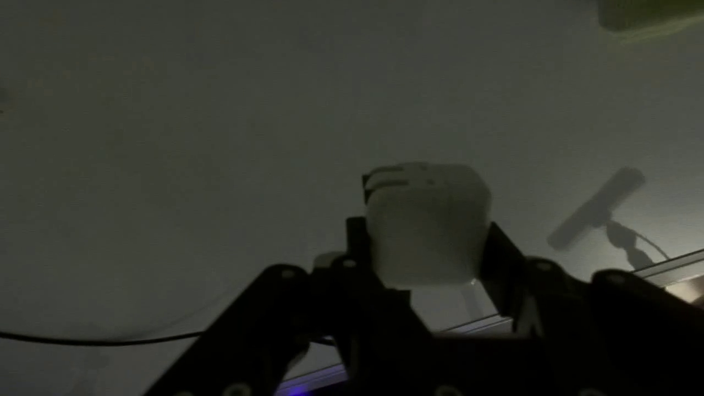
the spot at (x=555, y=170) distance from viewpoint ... 28.0 cm
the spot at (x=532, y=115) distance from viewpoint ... 25.2 cm
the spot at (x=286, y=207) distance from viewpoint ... 27.9 cm
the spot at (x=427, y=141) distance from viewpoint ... 25.7 cm
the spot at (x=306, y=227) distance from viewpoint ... 29.2 cm
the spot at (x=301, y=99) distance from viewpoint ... 23.3 cm
